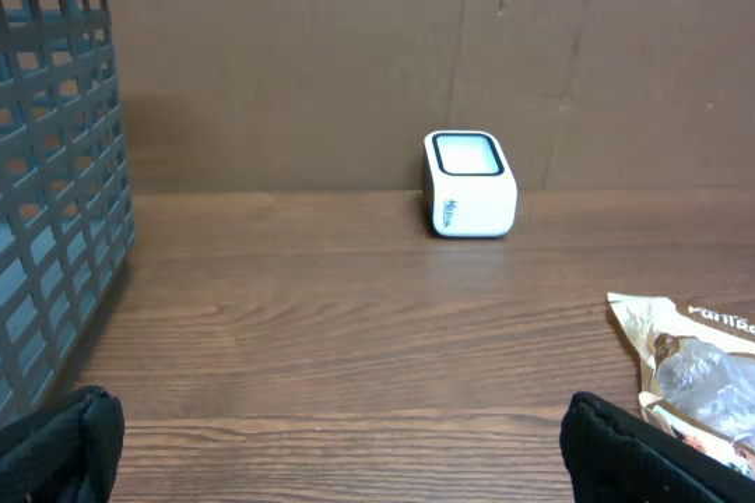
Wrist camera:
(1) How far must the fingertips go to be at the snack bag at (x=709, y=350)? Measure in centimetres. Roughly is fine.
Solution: 32 cm
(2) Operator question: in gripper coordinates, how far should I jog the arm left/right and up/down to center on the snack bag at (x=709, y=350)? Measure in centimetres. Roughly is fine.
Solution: right: 24 cm / down: 11 cm
